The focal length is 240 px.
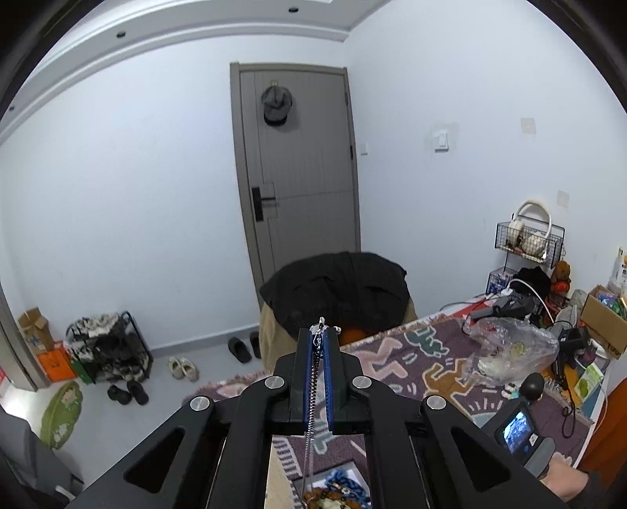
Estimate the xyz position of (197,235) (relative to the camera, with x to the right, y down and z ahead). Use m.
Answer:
(-0.784, -0.242, 1.453)

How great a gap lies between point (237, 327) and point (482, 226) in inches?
69.25

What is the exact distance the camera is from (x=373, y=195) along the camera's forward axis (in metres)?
1.609

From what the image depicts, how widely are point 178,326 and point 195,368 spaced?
1.163 feet

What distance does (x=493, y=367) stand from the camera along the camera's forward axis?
414mm

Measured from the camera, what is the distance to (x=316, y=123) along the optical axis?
1479mm

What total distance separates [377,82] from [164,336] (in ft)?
7.778

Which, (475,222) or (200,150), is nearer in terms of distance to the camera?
(475,222)

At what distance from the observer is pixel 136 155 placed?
1.099m

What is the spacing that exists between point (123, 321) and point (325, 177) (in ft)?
5.878

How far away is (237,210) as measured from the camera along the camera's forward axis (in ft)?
4.936

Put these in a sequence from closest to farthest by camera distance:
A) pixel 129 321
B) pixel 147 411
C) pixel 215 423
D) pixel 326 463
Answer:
pixel 215 423 → pixel 326 463 → pixel 147 411 → pixel 129 321

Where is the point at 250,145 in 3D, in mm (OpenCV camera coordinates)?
(-425, -821, 1373)

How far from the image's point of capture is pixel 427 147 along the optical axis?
103.2cm

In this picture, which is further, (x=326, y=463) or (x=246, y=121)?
(x=246, y=121)

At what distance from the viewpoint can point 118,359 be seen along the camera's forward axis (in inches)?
49.27

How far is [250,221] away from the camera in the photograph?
1552 mm

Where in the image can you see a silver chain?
(314, 392)
